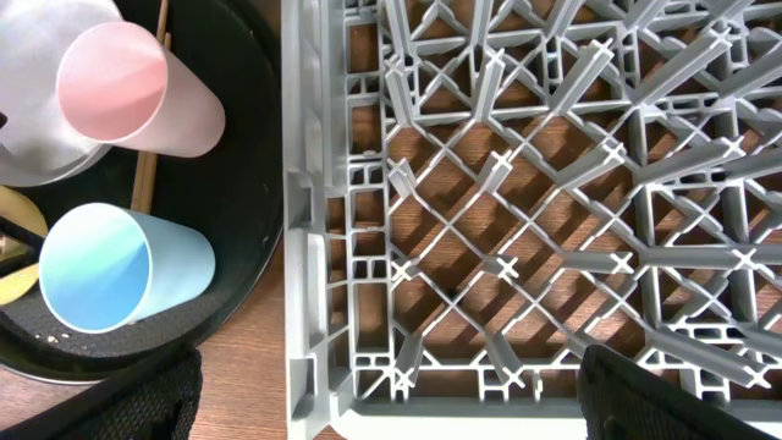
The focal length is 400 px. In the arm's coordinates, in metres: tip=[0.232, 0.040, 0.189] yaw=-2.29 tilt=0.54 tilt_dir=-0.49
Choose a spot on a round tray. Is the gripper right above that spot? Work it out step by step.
Round tray: pixel (218, 190)
Spot straight below the gripper: (424, 293)
Offset right in the picture ~ -0.164 m
Offset up in the picture ~ 0.078 m
Picture right, in the arm's axes = (cos(yaw), sin(yaw)) = (cos(-2.29), sin(-2.29)) = (-0.659, -0.752)
Picture up, in the arm's axes = (-sin(yaw), cos(yaw)) = (0.752, -0.659)
Move = offset right * picture right + offset up * picture up = -0.164 * (-0.659, -0.752) + 0.078 * (0.752, -0.659) = (0.167, 0.072) m
Goal = tip + move = (0.232, 0.040) + (0.167, 0.072) = (0.399, 0.112) m
Distance to move = sqrt(0.167**2 + 0.072**2) = 0.182 m
Lined up (within 0.02 m)? 0.182 >= 0.02, so no
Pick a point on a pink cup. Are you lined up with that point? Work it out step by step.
Pink cup: pixel (137, 103)
Spot straight below the gripper: (424, 293)
Offset right in the picture ~ -0.209 m
Offset up in the picture ~ 0.137 m
Picture right, in the arm's axes = (cos(yaw), sin(yaw)) = (cos(-2.29), sin(-2.29)) = (-0.659, -0.752)
Picture up, in the arm's axes = (-sin(yaw), cos(yaw)) = (0.752, -0.659)
Move = offset right * picture right + offset up * picture up = -0.209 * (-0.659, -0.752) + 0.137 * (0.752, -0.659) = (0.241, 0.067) m
Goal = tip + move = (0.232, 0.040) + (0.241, 0.067) = (0.473, 0.107) m
Distance to move = sqrt(0.241**2 + 0.067**2) = 0.250 m
Lined up (within 0.02 m)? 0.250 >= 0.02, so no
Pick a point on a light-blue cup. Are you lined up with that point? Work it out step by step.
Light-blue cup: pixel (126, 262)
Spot straight below the gripper: (424, 293)
Offset right in the picture ~ -0.217 m
Offset up in the picture ~ 0.020 m
Picture right, in the arm's axes = (cos(yaw), sin(yaw)) = (cos(-2.29), sin(-2.29)) = (-0.659, -0.752)
Picture up, in the arm's axes = (-sin(yaw), cos(yaw)) = (0.752, -0.659)
Move = offset right * picture right + offset up * picture up = -0.217 * (-0.659, -0.752) + 0.020 * (0.752, -0.659) = (0.158, 0.150) m
Goal = tip + move = (0.232, 0.040) + (0.158, 0.150) = (0.390, 0.190) m
Distance to move = sqrt(0.158**2 + 0.150**2) = 0.218 m
Lined up (within 0.02 m)? 0.218 >= 0.02, so no
